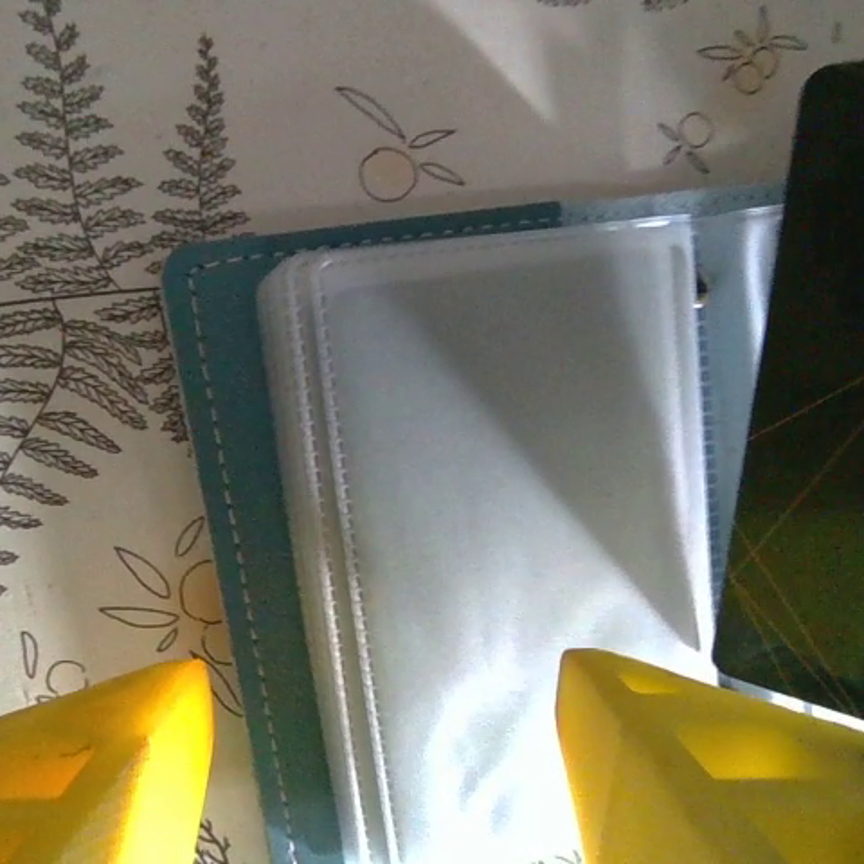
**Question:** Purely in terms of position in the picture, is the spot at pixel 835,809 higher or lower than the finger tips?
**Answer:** Lower.

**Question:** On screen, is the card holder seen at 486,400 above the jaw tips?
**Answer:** Yes.

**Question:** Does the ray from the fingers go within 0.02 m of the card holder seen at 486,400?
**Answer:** No.

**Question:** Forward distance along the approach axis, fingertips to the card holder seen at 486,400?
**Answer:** 2 cm.

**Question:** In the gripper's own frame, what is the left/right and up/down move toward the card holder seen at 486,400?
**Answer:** Right by 1 cm / up by 3 cm.

